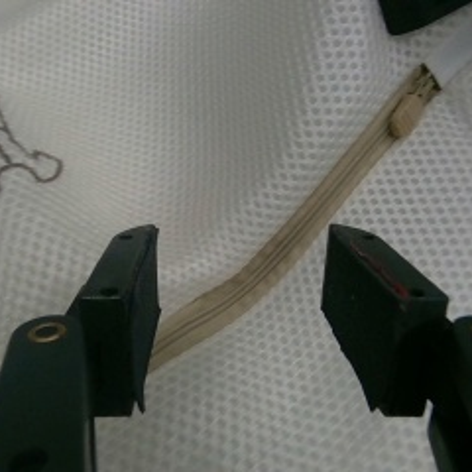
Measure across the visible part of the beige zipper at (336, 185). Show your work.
Physical size: about 16.1 cm
Edge pixels: (152, 370), (437, 85)
Size in the image = sqrt((437 - 152)^2 + (370 - 85)^2) = 403 px
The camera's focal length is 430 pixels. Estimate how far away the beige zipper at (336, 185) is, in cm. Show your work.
Depth = focal length * physical size / size in the image = 430 * 16.1 / 403 = 17.2 cm
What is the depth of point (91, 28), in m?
0.221
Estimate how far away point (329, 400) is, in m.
0.148
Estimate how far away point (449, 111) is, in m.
0.174
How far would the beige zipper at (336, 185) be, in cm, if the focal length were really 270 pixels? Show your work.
Depth = focal length * physical size / size in the image = 270 * 16.1 / 403 = 10.8 cm
